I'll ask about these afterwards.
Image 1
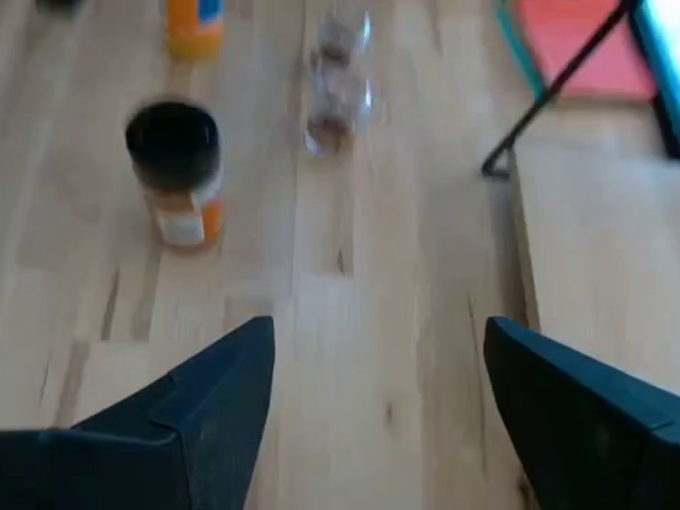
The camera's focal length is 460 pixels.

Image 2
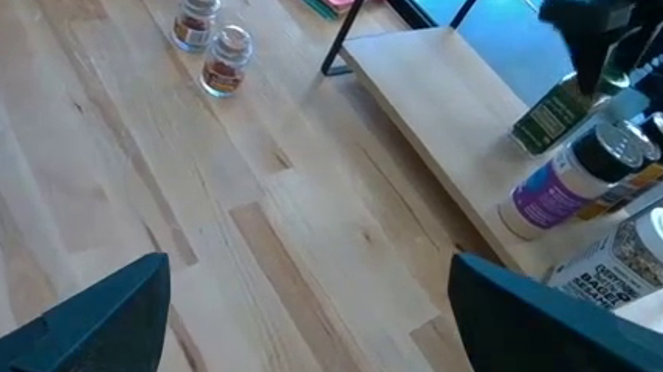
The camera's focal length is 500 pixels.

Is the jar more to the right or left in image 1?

Left.

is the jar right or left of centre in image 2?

Right.

